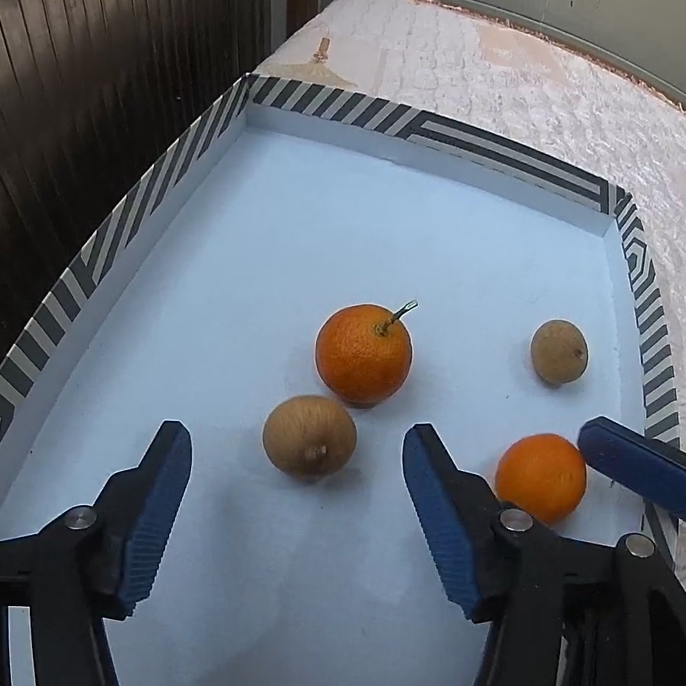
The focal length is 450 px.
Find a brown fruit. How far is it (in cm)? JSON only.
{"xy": [309, 437], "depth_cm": 11.1}
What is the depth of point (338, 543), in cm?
12.8
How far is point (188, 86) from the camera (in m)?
0.461
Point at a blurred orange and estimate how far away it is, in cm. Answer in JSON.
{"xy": [540, 479], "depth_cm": 11.4}
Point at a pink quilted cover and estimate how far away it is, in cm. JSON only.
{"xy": [554, 85], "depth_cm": 33.6}
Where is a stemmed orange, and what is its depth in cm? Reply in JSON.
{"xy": [364, 354], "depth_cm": 13.3}
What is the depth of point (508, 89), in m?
0.312
